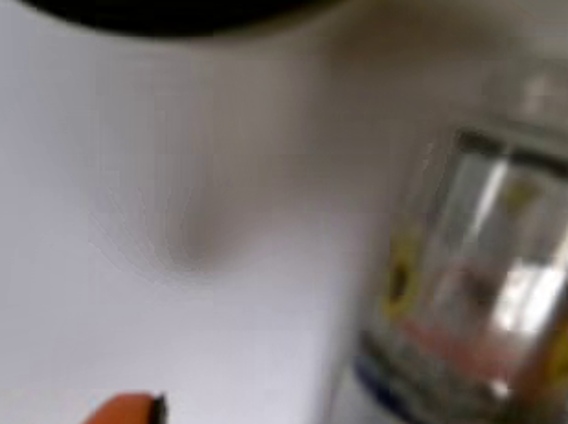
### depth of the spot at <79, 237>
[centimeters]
Roughly 7.9 centimeters.

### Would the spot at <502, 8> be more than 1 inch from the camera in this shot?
Yes.

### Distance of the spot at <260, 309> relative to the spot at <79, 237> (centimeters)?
Roughly 2.5 centimeters.

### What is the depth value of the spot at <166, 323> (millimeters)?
Roughly 80 millimeters.

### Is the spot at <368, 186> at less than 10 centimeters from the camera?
Yes.

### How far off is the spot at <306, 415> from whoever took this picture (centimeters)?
Roughly 8.1 centimeters.

